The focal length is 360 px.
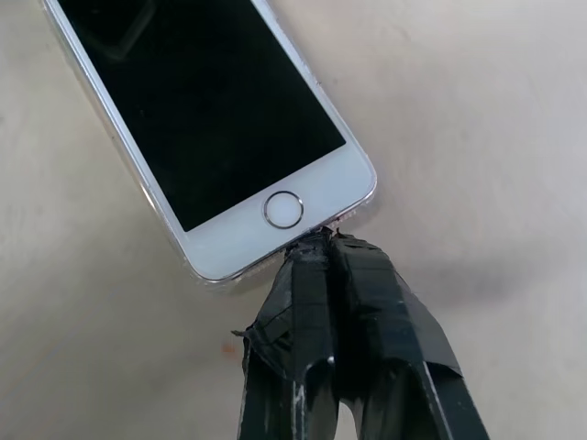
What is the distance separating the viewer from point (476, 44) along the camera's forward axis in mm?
129

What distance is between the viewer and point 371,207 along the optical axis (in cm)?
11.2

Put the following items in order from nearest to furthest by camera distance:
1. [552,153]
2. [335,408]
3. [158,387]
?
1. [335,408]
2. [158,387]
3. [552,153]

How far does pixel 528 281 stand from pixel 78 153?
146 millimetres

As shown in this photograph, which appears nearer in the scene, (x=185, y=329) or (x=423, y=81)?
(x=185, y=329)

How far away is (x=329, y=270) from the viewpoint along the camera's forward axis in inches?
2.98

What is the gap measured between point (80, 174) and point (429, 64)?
0.121m

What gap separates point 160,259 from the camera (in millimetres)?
104

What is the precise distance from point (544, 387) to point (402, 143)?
0.085 meters

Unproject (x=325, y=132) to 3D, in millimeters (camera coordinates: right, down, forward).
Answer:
(11, -27, 112)

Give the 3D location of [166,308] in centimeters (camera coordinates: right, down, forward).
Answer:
(-3.5, 2.5, 10.2)

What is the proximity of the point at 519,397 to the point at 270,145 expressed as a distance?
10.5cm

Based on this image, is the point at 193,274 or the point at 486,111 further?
the point at 486,111

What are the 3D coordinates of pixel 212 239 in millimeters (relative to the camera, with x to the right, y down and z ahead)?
(-22, 6, 102)

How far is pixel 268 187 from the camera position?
0.345 ft

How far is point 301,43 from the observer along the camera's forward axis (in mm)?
120

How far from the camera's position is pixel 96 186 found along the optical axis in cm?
10.8

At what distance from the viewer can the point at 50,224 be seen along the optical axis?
0.107 m

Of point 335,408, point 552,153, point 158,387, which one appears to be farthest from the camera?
point 552,153

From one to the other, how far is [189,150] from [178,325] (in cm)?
5.0

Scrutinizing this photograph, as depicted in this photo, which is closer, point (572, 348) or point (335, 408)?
point (335, 408)

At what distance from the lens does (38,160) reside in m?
0.110
